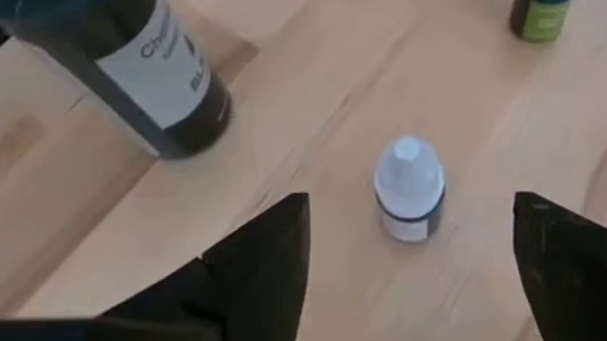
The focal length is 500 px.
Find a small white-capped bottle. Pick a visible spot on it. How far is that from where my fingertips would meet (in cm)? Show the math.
Where the fingertips would meet: at (417, 211), depth ≈ 10.9 cm
Small white-capped bottle: at (408, 190), depth ≈ 11.9 cm
Forward = object depth − fingertip depth = 11.9 − 10.9 = 1.0 cm
Right of the fingertips ≈ -0.1 cm
Down from the fingertips ≈ -0.3 cm
Straight-line distance = √(forward² + right² + down²) = √(1.0² + (-0.1)² + (-0.3)²) = 1.0 cm
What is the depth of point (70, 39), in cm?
11.0
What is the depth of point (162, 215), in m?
0.161
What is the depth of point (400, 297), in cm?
14.4
